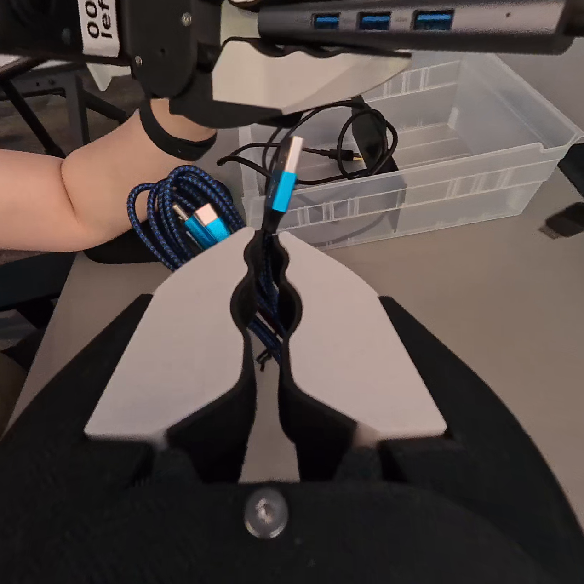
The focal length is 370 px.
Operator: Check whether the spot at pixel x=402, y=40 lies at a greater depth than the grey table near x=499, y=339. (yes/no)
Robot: No
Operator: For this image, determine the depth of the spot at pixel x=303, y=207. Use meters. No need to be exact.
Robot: About 0.33 m
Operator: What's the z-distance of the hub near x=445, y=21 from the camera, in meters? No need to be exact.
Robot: About 0.11 m
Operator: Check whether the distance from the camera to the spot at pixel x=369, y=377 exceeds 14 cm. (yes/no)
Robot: No
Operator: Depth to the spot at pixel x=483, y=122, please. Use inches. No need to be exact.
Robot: About 17 in
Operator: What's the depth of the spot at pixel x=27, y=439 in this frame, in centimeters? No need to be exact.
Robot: About 6 cm
